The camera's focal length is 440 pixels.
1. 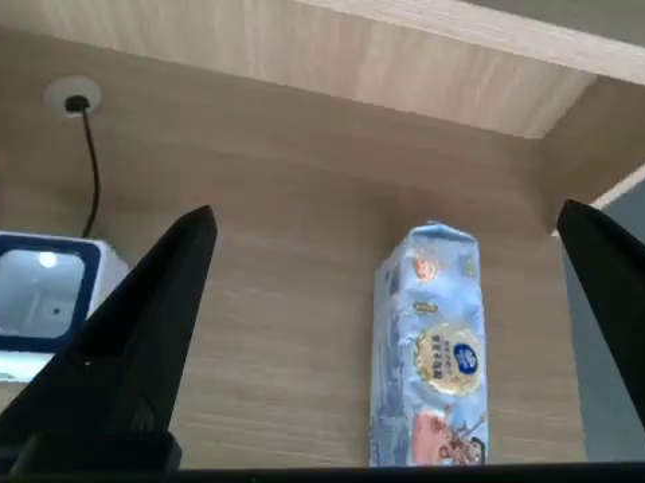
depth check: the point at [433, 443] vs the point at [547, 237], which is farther point at [547, 237]
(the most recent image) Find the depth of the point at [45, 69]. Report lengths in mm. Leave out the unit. 498
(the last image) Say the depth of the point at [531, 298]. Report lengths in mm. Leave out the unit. 480
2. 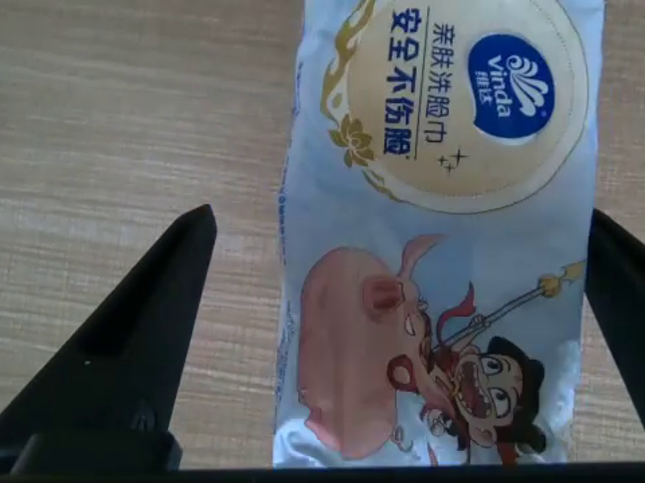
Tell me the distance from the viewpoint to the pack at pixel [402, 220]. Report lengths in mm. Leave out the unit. 92
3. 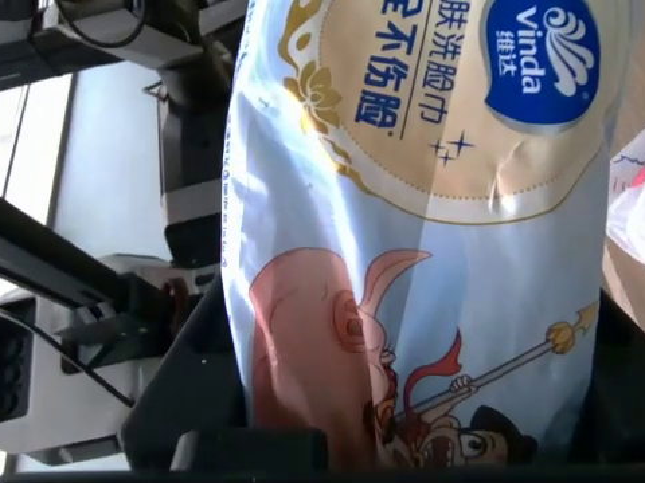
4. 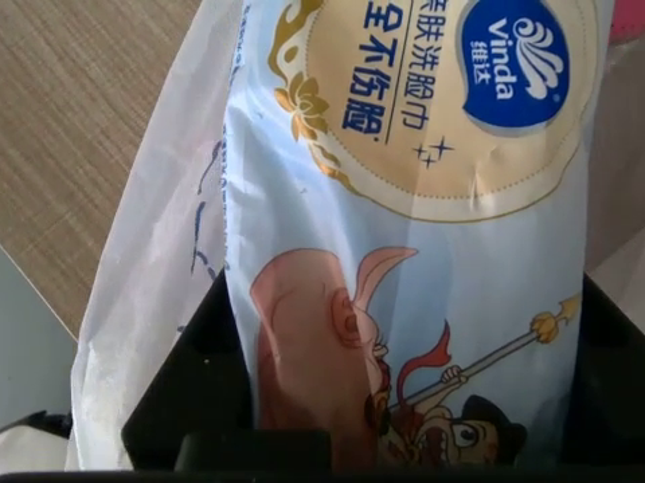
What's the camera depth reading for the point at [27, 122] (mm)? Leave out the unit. 198
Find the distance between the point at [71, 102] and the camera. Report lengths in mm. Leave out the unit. 198
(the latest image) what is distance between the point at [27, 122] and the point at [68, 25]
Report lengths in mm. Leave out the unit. 50
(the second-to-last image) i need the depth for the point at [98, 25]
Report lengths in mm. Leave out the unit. 468
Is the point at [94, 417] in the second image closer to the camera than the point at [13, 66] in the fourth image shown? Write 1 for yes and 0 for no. 1
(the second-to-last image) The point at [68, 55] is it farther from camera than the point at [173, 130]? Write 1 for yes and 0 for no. 0
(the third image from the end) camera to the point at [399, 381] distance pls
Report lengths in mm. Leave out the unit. 92
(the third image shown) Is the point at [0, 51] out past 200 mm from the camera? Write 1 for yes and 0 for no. 1
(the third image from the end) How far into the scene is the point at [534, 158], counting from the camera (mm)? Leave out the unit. 88
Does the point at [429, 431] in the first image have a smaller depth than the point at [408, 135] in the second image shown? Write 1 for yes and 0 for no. 0
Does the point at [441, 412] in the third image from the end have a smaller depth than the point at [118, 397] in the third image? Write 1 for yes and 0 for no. 1
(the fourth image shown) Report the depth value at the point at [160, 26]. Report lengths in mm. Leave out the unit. 204
